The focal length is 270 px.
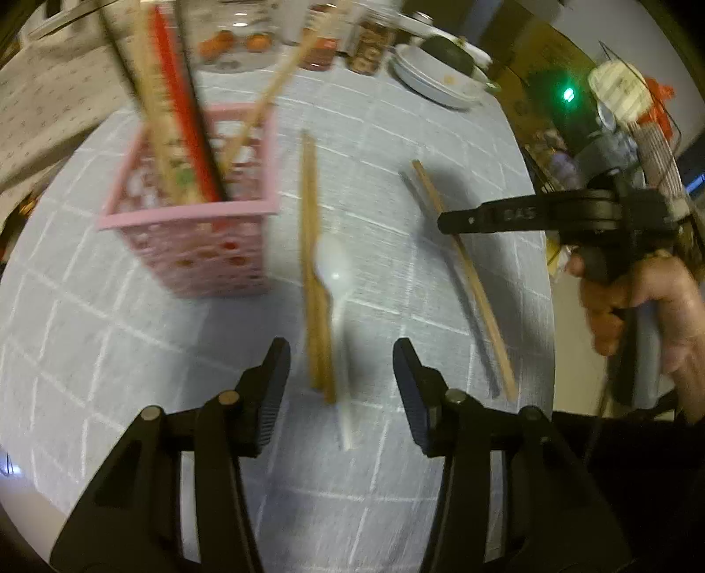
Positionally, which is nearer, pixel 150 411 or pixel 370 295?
pixel 150 411

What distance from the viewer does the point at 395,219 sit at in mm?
237

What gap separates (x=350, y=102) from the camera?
297 millimetres

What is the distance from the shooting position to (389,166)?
0.866 ft

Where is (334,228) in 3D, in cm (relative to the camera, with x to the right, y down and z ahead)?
(-0.5, -4.0, 21.7)

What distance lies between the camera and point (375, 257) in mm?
216

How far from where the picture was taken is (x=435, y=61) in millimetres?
292

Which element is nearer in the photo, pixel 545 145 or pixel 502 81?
pixel 545 145

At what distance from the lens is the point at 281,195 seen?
0.22m

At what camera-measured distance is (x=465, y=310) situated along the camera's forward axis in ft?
0.72

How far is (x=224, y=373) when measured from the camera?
0.16 metres

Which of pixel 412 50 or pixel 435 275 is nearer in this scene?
pixel 435 275

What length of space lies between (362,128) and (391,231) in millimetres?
143

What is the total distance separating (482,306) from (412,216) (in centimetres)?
10.5

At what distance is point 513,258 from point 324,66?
1.207 ft

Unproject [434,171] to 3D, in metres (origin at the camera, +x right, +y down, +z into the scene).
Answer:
(0.108, -0.123, 0.283)

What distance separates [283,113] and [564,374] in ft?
2.84

